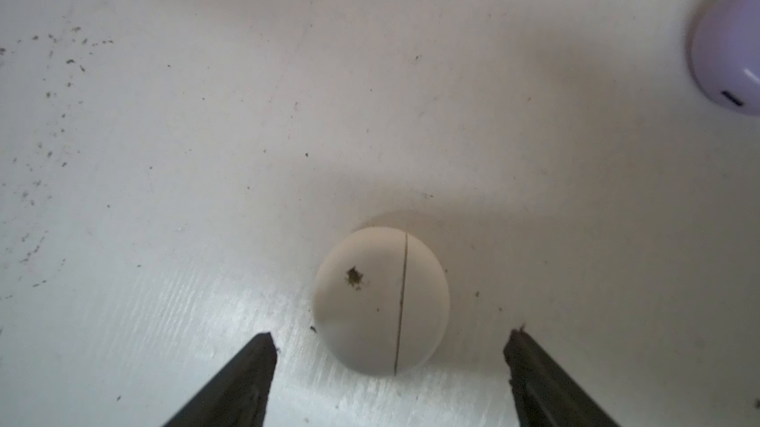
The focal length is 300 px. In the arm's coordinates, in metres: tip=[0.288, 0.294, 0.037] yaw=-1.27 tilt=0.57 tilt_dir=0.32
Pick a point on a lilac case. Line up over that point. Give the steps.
Lilac case: pixel (742, 87)
Where the gripper would land: (387, 342)
Offset right in the picture ≈ 0.130 m
Offset up in the picture ≈ 0.082 m
Picture right, in the arm's axes = (cos(yaw), sin(yaw)) = (cos(-1.27), sin(-1.27)) = (0.296, -0.955)
Picture up, in the arm's axes = (-sin(yaw), cos(yaw)) = (0.955, 0.296)
Move = offset right * picture right + offset up * picture up = 0.130 * (0.296, -0.955) + 0.082 * (0.955, 0.296) = (0.117, -0.100) m
New position = tip + move = (0.288, 0.294) + (0.117, -0.100) = (0.405, 0.194) m
Length of the move = sqrt(0.117^2 + (-0.100)^2) = 0.154 m
Lined up already (within 0.02 m)? 0.154 >= 0.02, so no
